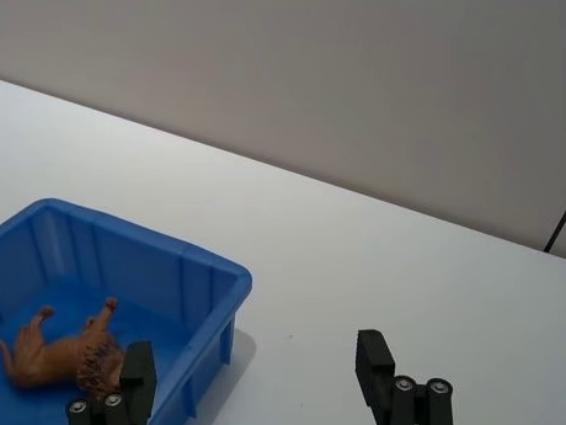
**Depth reading at the spot at [449, 211]? Roughly is fine.**
519 mm

**What is the distance between the camera and the spot at [224, 110]? Roughly is fine.**
570 mm

**How far into the scene is the spot at [464, 10], counting from the camera? Roughly is fine.**
422 mm

**Can you tell how far the spot at [369, 211] is from the camera? Roughly is fine.**
512 mm

**How far away does the spot at [363, 255] sit from the point where this was shot? Roughly is fine.**
452 mm

**So how much further back is the spot at [420, 200] than the spot at [181, 295], then? Roughly is fine.**
188 mm

